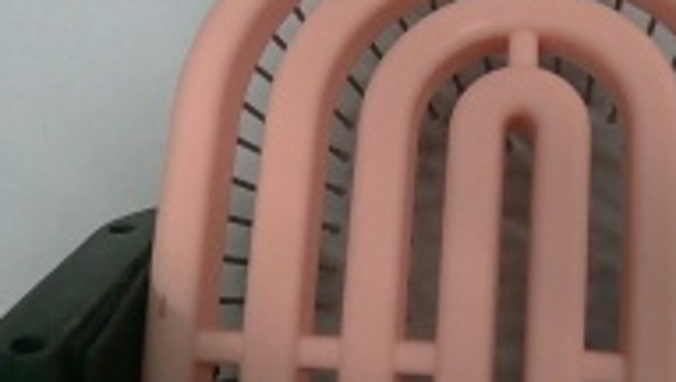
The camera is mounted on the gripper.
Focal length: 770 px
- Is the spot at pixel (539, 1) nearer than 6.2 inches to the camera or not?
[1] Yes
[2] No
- 1
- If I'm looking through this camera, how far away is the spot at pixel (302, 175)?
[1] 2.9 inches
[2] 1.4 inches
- 1
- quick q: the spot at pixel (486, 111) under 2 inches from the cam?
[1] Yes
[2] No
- 2
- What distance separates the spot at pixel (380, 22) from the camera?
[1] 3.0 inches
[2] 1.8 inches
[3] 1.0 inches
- 1
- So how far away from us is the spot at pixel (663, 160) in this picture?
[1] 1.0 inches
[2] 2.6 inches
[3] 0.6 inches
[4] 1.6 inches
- 2
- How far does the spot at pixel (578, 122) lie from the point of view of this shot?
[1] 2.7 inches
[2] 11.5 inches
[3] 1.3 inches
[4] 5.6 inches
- 1
